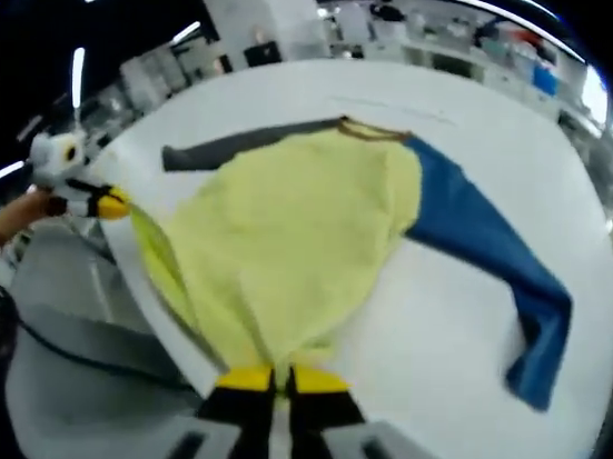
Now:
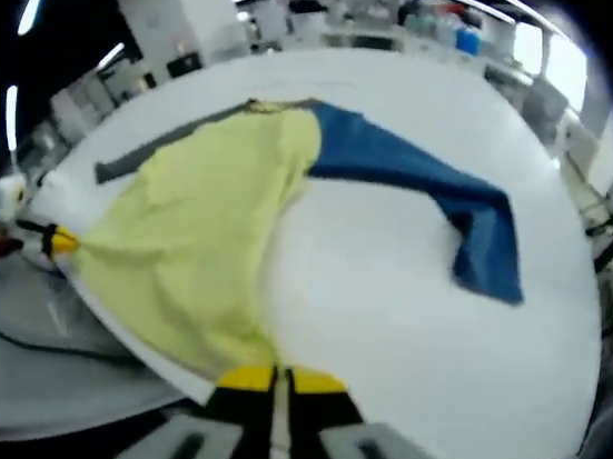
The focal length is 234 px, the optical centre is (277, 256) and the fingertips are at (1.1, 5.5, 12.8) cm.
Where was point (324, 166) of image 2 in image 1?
[422, 229]
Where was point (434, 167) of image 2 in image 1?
[520, 253]
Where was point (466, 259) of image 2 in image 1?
[520, 367]
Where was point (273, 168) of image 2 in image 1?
[373, 213]
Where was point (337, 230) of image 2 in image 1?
[422, 311]
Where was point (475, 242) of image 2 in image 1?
[533, 352]
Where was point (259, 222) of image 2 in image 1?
[354, 277]
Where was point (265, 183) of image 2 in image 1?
[363, 230]
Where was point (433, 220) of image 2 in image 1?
[504, 316]
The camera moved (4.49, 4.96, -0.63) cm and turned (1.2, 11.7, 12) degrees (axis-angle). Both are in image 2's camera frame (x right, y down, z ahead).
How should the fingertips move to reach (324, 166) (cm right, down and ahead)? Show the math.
Same point in image 1: (422, 229)
Lens distortion: large, but it has little effect on this depth
Without the rotation = (422, 229) rotated by (-1.2, -11.7, -12) degrees = (355, 214)
Parallax in y = 214 − 166 = 48 px
Pixels from centre = 214 − 256 = -42 px
Depth = (focal length × move down − pixels from centre × move ahead) ÷ parallax = (234 × 4.96 − (-42) × (-0.63)) ÷ 48 = (1160.64 − 26.46) ÷ 48 = 1134.18 ÷ 48 = 23.6 cm
Right of the camera ≈ 5.0 cm
Down from the camera ≈ -9.7 cm
Offset = (right, down, depth) − fingertips = (5.0, -9.7, 23.6) − (1.1, 5.5, 12.8) = (3.9, -15.2, 10.8) cm
Would the fingertips close on that exact spot? no
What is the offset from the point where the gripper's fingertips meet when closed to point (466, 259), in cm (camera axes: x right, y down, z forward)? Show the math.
Same point in image 1: (520, 367)
Lens distortion: too large to triangulate
Depth by eye ≈ 14.2 cm
Right of the camera ≈ 15.1 cm
Down from the camera ≈ 0.2 cm
Offset = (right, down, depth) − fingertips = (15.1, 0.2, 14.2) − (1.1, 5.5, 12.8) = (14.0, -5.3, 1.4) cm
Would the fingertips close on that exact spot? no
